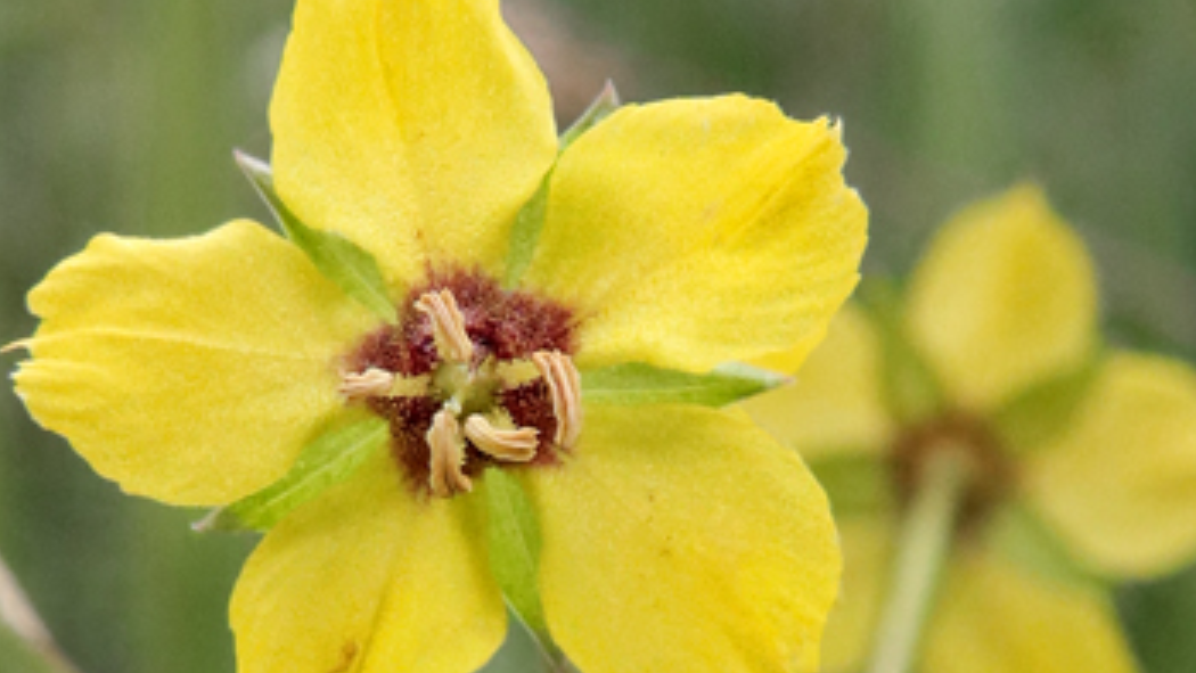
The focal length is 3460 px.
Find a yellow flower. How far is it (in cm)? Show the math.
Position in the image: (476, 370)
Opposite edges: (93, 240), (825, 500)
Apparent span = √((825 - 93)² + (500 - 240)²) = 777 px
True span ≈ 1.9 cm
Distance from the camera = focal length × true span / apparent span = 3460 × 1.9 / 777 = 8.5 cm
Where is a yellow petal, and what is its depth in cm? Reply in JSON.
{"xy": [408, 111], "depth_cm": 8.3}
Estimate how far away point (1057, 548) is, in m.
0.113
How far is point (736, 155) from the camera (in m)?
0.081
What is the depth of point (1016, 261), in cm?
11.2
